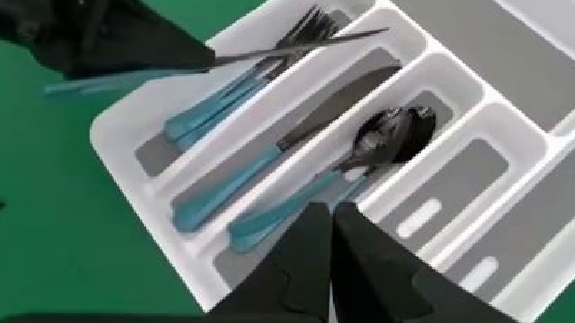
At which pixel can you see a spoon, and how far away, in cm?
(371,149), 36.4 cm

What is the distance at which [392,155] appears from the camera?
14.08 inches

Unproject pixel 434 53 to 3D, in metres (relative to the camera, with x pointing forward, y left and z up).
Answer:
(0.361, -0.116, 0.085)

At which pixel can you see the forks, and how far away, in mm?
(241,79), 411 mm

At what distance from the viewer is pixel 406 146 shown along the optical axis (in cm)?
35.8

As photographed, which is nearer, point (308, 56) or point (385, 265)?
point (385, 265)

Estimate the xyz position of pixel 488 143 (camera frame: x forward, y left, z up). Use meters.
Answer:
(0.368, -0.160, 0.015)

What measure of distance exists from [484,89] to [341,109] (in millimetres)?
112

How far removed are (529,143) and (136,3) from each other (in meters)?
0.289

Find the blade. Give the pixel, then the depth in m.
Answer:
[298, 47], 0.383 m

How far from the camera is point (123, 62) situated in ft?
0.867

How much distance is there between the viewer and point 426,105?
0.385 meters

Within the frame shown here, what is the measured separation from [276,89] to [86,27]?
0.170 m

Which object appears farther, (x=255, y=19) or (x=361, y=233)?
(x=255, y=19)

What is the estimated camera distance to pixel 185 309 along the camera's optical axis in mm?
343

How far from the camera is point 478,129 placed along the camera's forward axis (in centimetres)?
35.9

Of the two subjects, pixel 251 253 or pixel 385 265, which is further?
pixel 251 253

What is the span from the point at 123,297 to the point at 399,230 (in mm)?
212

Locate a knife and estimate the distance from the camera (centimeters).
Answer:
(283, 143), 38.5 centimeters

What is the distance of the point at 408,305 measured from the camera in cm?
6.2

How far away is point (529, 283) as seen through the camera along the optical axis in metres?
0.322
